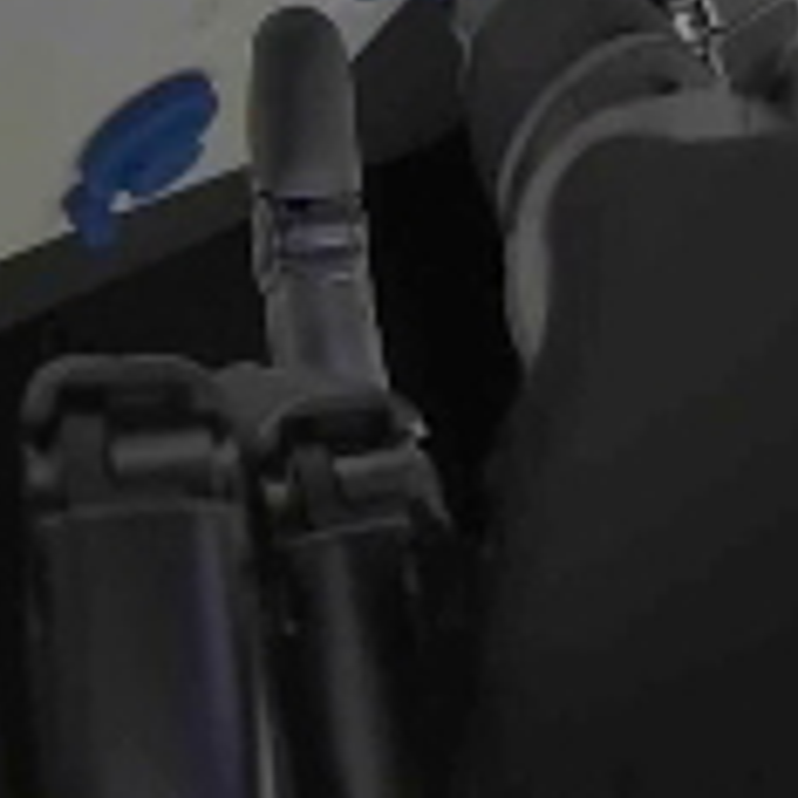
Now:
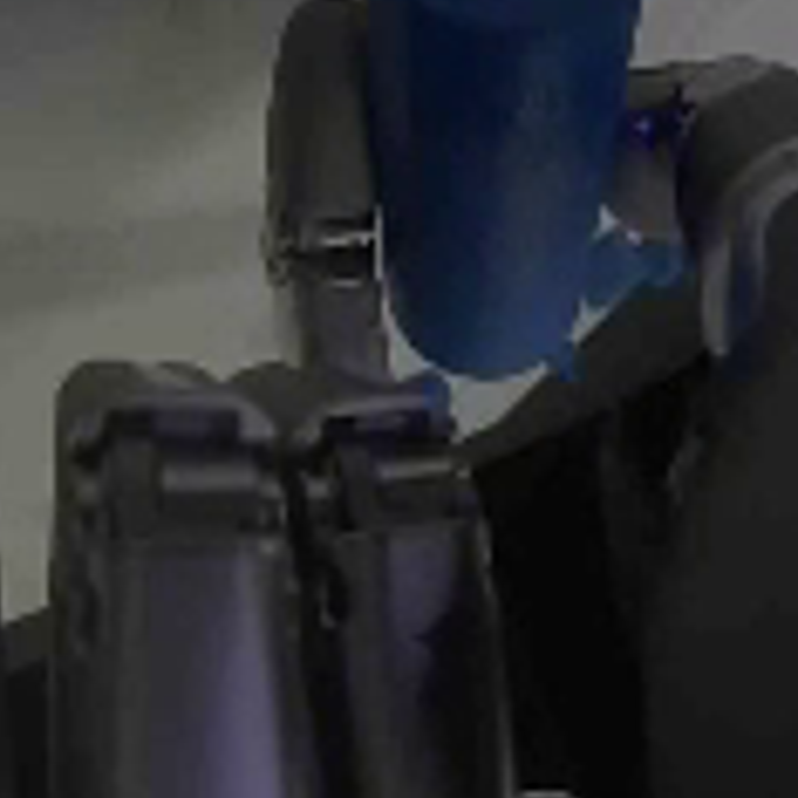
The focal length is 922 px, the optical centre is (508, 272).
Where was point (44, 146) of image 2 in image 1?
out of view
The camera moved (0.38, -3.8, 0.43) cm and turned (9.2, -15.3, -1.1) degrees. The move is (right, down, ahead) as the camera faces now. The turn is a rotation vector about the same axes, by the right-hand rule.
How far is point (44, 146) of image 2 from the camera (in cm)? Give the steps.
In image 1: out of view, so can't triangulate
Estimated depth ≈ 13.5 cm
